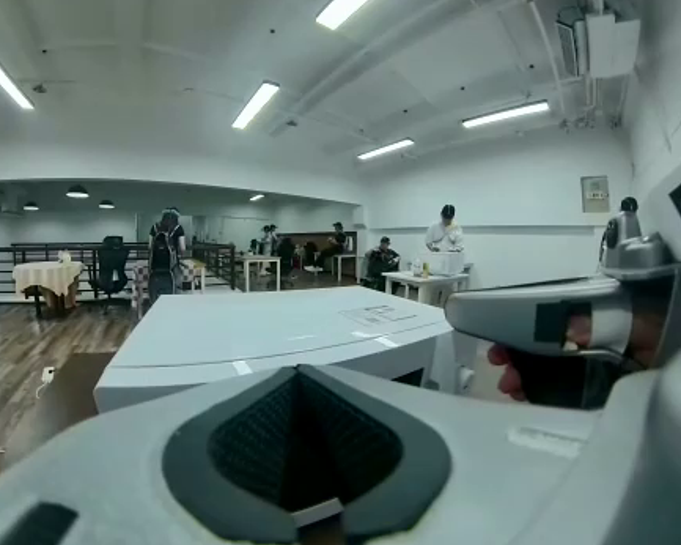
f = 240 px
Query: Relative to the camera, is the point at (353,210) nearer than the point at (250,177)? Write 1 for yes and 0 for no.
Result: 0
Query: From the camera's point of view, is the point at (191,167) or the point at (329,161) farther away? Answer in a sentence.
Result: Between the point at (329,161) and the point at (191,167), the more distant from the lens is the point at (329,161).
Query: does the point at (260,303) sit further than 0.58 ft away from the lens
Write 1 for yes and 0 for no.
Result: 1
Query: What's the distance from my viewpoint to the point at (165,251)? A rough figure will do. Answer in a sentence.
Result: The distance from the camera to the point at (165,251) comes out to 8 ft.
